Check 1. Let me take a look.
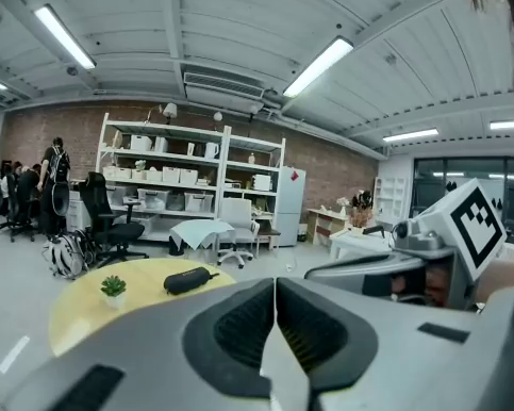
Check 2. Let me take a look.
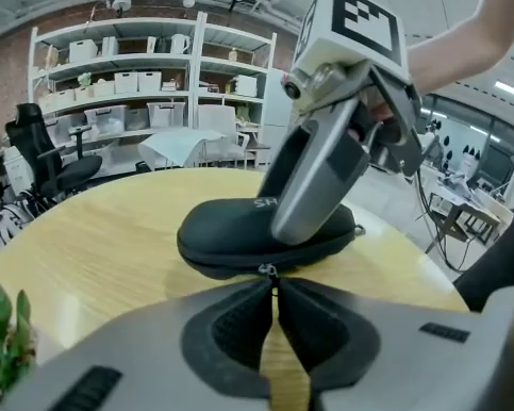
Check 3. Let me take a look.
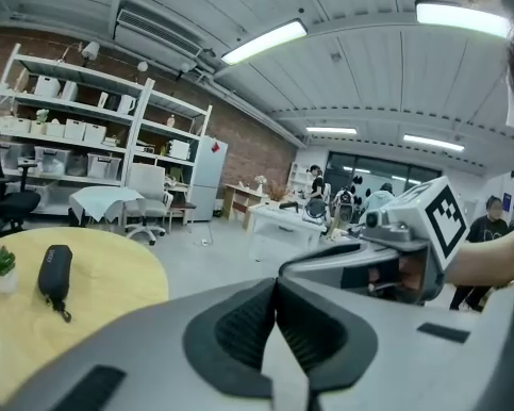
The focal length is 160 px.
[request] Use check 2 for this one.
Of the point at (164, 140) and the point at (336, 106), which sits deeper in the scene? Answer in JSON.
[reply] {"estimate": "point at (164, 140)"}
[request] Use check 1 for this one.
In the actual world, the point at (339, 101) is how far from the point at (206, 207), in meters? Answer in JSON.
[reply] {"estimate_m": 3.0}
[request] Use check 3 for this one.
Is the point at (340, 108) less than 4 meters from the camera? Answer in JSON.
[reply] {"estimate": true}
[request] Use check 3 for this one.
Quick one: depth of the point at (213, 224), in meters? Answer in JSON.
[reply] {"estimate_m": 3.0}
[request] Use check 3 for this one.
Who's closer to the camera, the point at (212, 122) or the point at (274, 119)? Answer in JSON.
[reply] {"estimate": "point at (212, 122)"}
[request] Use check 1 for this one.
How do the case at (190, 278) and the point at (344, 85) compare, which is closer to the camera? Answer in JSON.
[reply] {"estimate": "case at (190, 278)"}
